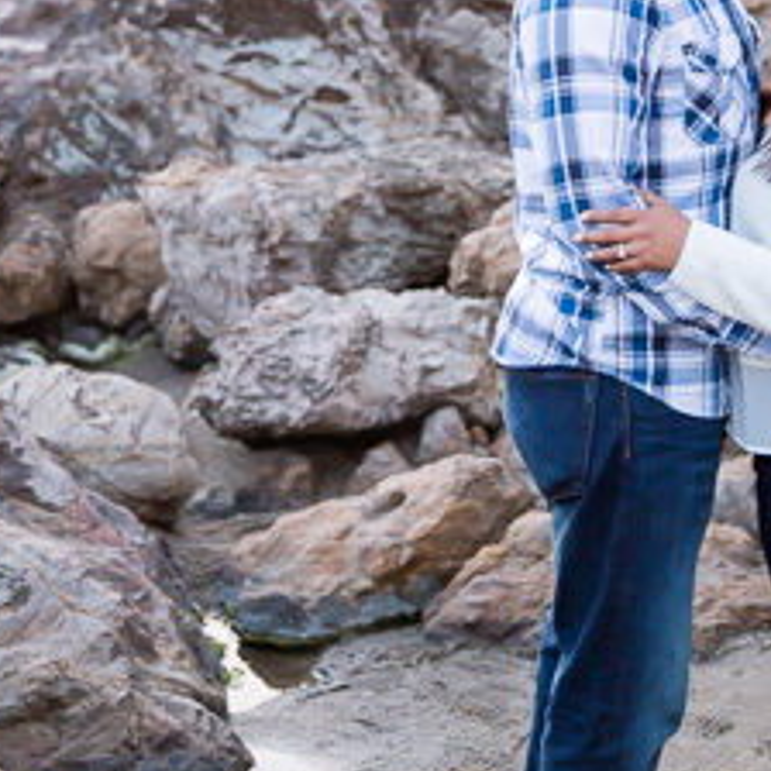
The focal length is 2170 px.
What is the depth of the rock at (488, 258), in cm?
679.1
